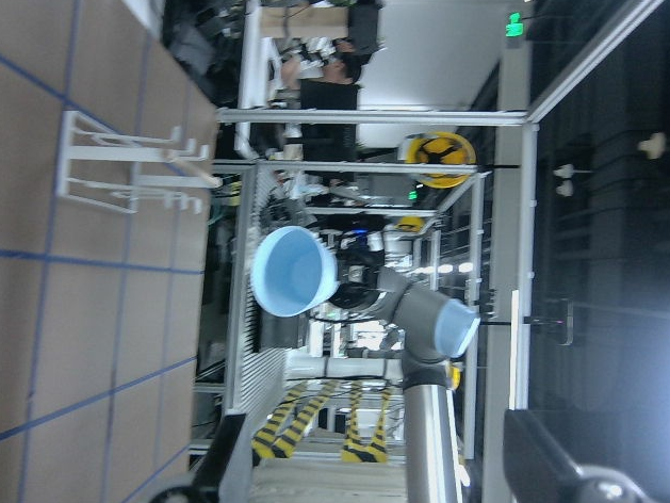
Q1. Is the distance from the camera to the point at [427, 428] smaller than the distance from the camera to the point at [196, 86]? Write 1 for yes and 0 for no.
A1. 1

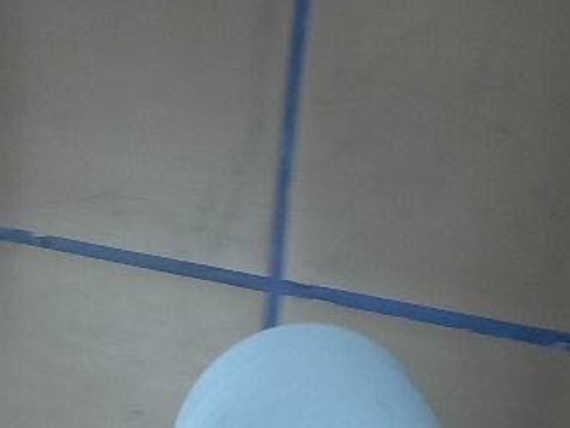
Q2. Is the distance from the camera to the point at [172, 223] smaller than the distance from the camera to the point at [553, 282]? Write 1 for yes and 0 for no.
A2. 0

